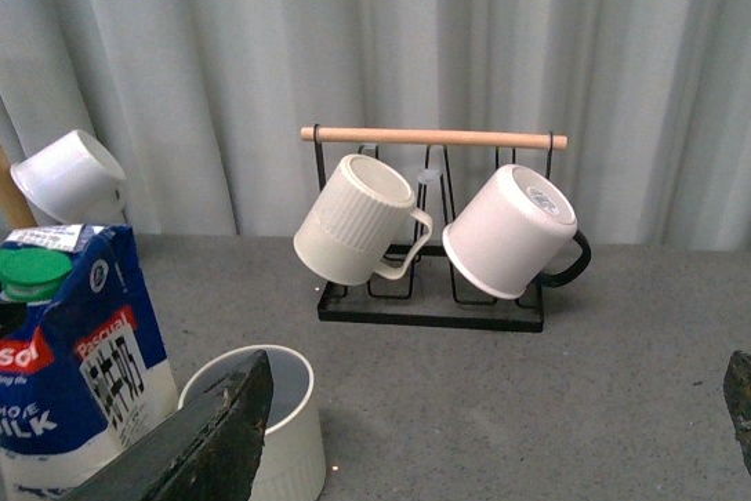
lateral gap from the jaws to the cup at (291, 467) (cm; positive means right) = -10.2
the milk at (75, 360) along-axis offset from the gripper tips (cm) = 11.8
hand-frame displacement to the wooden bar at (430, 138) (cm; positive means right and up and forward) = (-2.2, -10.5, 41.8)
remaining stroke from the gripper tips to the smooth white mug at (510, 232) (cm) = 31.9
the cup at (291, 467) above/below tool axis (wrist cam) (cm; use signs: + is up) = -22.2
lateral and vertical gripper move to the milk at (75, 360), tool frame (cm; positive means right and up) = (-18.2, -10.8)
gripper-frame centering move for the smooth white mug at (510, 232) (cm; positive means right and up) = (4.6, -15.0)
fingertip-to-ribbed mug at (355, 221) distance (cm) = 38.0
